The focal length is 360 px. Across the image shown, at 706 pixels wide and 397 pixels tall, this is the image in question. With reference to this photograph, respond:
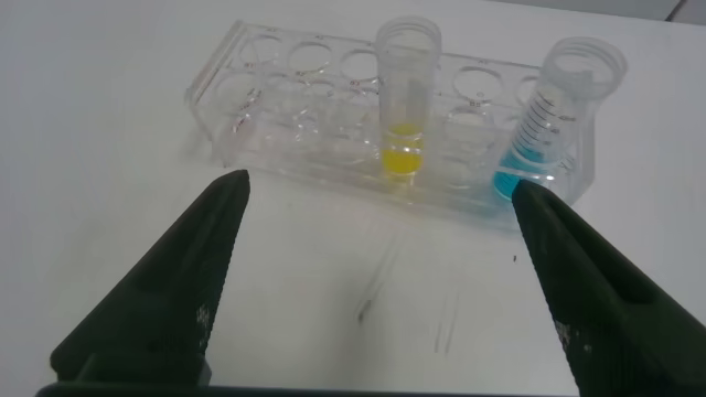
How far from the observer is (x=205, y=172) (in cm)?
28.5

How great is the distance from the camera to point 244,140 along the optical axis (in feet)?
0.971

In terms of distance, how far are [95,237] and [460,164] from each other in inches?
10.60

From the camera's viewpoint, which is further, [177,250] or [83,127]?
[83,127]

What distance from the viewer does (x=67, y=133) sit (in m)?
0.315

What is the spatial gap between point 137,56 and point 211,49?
2.98 inches

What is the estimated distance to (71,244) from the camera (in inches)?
10.37

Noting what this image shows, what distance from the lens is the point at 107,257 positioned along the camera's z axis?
0.840ft

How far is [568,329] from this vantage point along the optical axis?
8.9 cm

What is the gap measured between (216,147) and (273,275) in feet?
0.406

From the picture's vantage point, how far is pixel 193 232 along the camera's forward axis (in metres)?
0.091

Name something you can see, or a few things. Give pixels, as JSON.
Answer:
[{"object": "clear tube rack", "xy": [320, 121]}]

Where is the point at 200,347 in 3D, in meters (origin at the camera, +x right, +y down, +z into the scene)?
(-0.035, 0.034, 0.083)

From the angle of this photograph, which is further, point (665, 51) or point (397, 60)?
point (665, 51)

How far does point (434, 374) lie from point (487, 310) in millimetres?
51

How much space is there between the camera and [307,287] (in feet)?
0.774

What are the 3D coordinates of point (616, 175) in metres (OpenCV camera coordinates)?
(0.195, -0.020, 0.260)

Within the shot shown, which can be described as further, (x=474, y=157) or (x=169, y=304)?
(x=474, y=157)
